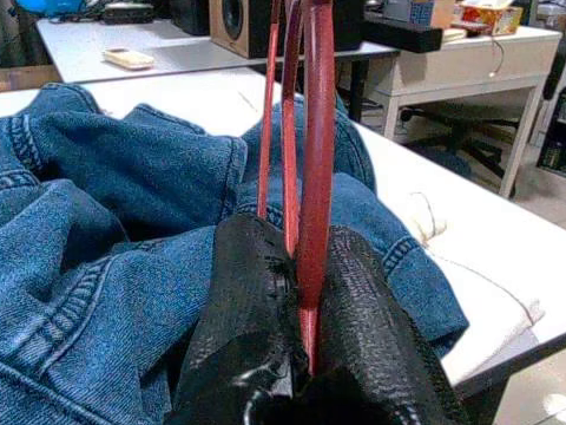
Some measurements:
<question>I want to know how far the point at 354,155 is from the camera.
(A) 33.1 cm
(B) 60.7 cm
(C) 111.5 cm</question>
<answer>A</answer>
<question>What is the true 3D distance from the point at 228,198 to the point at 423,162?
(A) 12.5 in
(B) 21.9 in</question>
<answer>A</answer>
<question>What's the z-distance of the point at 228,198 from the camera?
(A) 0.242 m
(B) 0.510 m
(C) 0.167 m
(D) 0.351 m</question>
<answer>A</answer>
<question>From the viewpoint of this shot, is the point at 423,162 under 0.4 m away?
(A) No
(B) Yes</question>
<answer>A</answer>
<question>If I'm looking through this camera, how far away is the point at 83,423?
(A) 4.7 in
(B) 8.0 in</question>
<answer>A</answer>
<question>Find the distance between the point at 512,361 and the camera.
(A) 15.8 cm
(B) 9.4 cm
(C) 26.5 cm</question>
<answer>C</answer>
